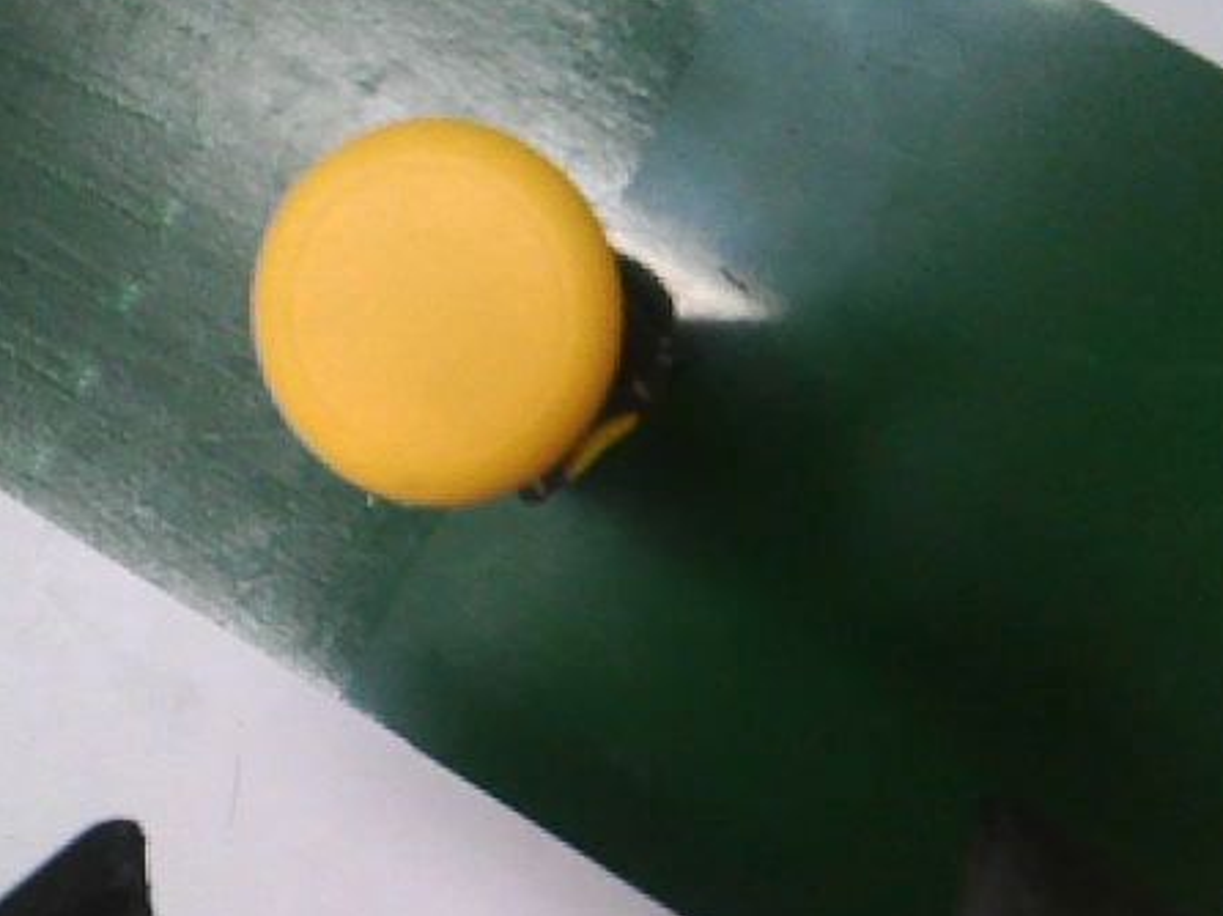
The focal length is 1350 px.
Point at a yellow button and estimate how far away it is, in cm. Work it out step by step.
Location: (437, 297)
Edge pixels: (437, 119), (437, 503)
Apparent size = 503 - 119 = 384 px
Actual size ~ 3.1 cm
Distance from the camera = focal length * actual size / apparent size = 1350 * 3.1 / 384 = 10.9 cm
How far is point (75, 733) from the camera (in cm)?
30.0
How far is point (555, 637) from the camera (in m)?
0.212
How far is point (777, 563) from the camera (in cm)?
20.6
